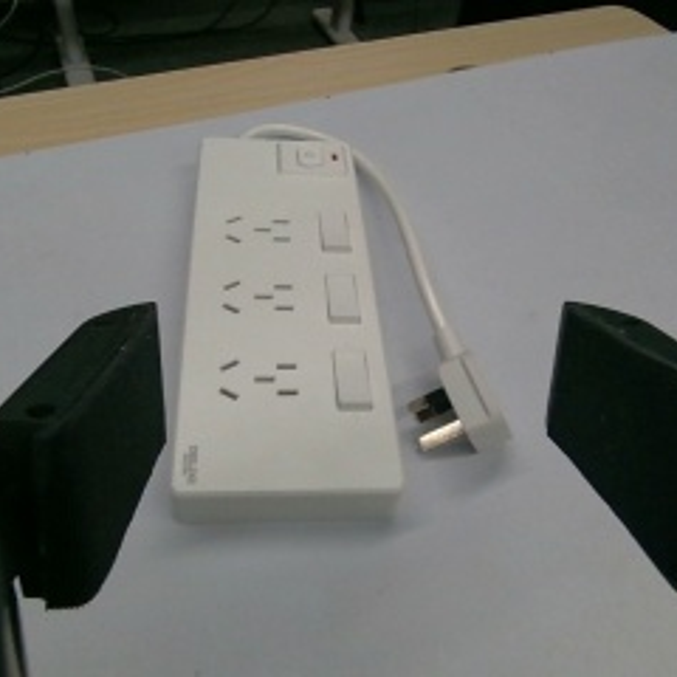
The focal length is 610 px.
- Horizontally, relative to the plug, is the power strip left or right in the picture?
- left
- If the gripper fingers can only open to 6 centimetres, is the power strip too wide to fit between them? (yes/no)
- yes
